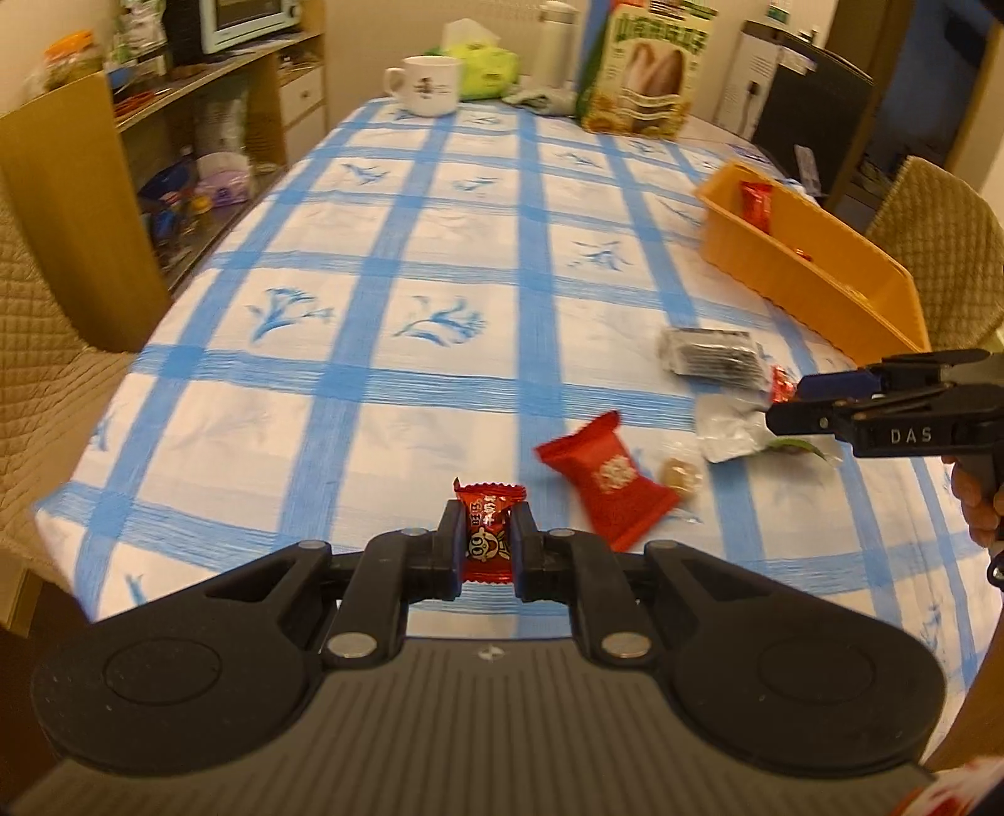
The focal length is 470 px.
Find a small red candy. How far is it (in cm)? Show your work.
Location: (487, 501)
Endpoints: (482, 582), (490, 483)
Apparent size = √((490 - 482)² + (582 - 483)²) = 99 px
Actual size ≈ 3.1 cm
Depth = focal length · actual size / apparent size = 470 · 3.1 / 99 = 14.7 cm
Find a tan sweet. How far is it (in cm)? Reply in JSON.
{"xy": [682, 477], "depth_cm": 24.3}
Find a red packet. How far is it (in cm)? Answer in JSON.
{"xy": [606, 484], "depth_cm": 22.0}
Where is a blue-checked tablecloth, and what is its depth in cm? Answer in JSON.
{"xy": [390, 314], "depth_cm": 31.3}
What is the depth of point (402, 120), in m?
0.569
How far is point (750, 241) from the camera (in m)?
0.353
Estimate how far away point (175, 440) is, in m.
0.231
